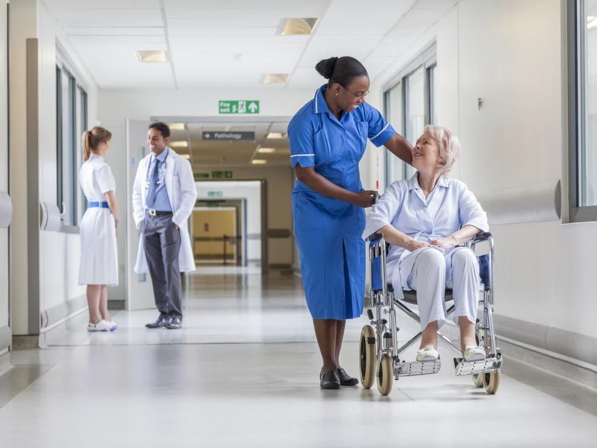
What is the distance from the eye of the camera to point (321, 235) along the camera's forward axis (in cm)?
357

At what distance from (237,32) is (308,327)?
2646mm

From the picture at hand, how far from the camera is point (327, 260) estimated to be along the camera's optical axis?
3567mm

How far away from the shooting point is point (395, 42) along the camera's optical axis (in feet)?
23.8

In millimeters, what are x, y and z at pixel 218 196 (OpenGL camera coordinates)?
(-2637, 892, -26005)

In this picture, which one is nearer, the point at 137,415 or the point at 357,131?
the point at 137,415

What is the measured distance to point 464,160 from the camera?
5842 mm

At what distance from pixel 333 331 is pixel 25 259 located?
2.78 metres

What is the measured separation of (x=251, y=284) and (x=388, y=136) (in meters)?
10.2

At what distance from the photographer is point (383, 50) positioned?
7629 millimetres

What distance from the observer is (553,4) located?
416 cm

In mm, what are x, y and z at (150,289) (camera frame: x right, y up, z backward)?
(-1617, -709, -8583)

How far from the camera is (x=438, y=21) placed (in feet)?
21.4

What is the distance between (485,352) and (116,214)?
390 cm

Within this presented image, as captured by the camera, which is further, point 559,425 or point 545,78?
point 545,78

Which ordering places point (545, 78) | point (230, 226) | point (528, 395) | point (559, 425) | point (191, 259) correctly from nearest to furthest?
point (559, 425), point (528, 395), point (545, 78), point (191, 259), point (230, 226)

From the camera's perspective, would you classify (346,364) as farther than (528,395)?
Yes

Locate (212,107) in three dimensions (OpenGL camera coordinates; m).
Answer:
(-1.05, 1.44, -9.70)

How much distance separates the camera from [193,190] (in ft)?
21.4

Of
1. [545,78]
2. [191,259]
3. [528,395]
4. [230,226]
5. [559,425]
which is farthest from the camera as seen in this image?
[230,226]

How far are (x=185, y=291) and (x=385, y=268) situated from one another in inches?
354

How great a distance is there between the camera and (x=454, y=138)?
3522 mm

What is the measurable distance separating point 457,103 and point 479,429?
3.69 m
